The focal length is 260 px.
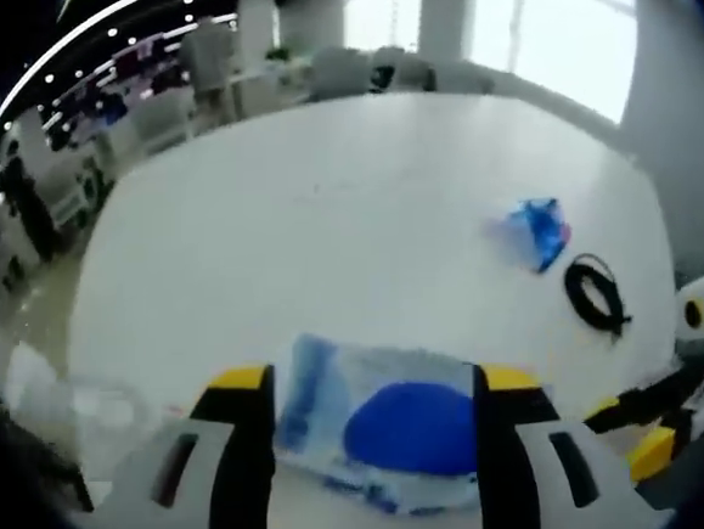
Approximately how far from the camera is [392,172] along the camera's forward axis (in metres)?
0.412

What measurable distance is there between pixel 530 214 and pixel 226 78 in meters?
2.571

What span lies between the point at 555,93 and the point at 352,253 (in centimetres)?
248.2

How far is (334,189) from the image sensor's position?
0.375 metres

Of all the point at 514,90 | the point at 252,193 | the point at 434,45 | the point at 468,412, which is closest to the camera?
the point at 468,412

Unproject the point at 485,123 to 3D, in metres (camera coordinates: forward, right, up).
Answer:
(0.676, 0.433, 0.466)

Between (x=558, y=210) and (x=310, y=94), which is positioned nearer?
(x=558, y=210)

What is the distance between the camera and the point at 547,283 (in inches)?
9.60

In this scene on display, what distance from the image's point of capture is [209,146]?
0.554 meters

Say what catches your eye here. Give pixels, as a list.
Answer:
- transparent bottle (74, 406)

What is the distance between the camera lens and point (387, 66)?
196.5cm

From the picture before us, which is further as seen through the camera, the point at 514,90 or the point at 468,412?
the point at 514,90

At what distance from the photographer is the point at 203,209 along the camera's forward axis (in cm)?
35.6

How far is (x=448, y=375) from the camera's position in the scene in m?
0.177

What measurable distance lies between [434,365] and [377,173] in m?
0.321

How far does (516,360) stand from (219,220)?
39.7 centimetres

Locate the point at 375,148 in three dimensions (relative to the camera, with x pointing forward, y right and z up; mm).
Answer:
(479, 44, 230)

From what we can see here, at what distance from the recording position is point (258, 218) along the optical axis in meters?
0.332
